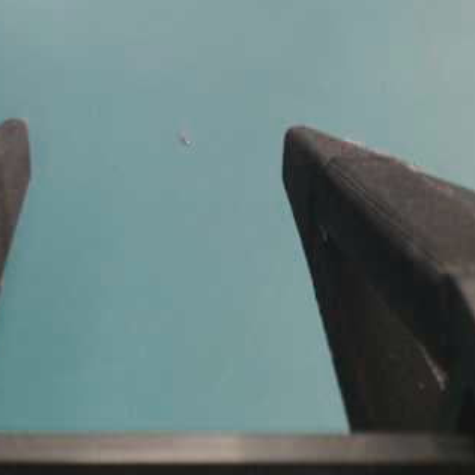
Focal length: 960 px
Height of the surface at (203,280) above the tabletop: 0 millimetres
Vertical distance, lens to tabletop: 227 millimetres
